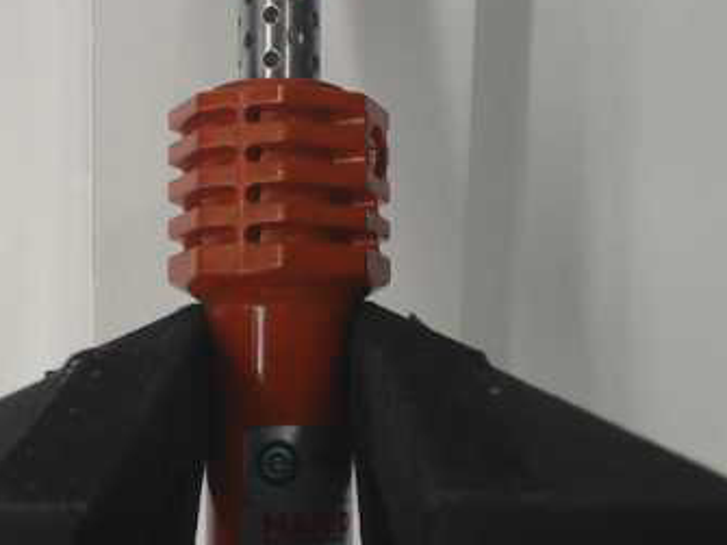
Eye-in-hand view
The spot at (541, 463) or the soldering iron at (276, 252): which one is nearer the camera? The spot at (541, 463).
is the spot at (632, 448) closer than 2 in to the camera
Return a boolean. False
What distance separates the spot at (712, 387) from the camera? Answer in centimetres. About 24.8 cm.
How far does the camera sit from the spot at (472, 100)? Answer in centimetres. About 22.0 cm.
